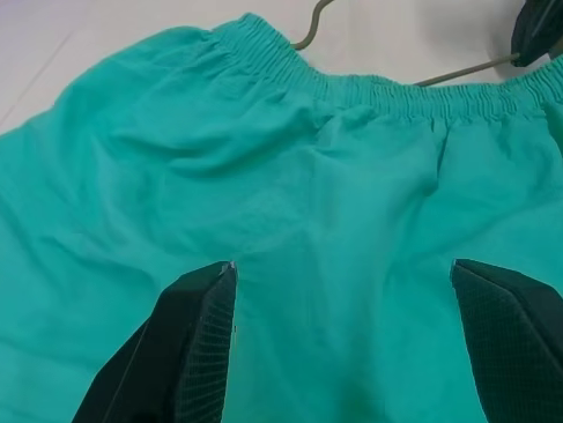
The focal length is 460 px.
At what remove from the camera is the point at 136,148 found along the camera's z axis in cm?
26.8

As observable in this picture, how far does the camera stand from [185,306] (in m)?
0.076

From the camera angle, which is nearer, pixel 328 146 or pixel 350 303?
pixel 350 303

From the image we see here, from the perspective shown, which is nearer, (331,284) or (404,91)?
(331,284)

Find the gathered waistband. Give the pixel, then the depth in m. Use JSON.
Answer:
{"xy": [401, 99], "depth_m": 0.276}

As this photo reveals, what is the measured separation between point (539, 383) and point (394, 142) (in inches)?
7.93

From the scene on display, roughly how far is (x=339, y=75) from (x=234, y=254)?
0.148 meters

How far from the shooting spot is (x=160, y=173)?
0.850 ft

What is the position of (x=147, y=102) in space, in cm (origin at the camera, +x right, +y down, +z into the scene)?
(-8.2, -6.7, 28.9)

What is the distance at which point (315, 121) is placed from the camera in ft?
0.878

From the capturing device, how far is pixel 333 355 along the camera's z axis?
0.175 m

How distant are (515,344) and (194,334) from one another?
52 millimetres

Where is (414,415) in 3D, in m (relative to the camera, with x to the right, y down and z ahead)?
(0.050, 0.077, 0.163)

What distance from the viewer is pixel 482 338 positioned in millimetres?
87

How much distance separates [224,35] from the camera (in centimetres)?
31.2

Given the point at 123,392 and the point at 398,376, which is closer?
the point at 123,392

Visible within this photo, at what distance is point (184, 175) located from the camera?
0.256 m

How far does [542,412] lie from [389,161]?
18.9 cm
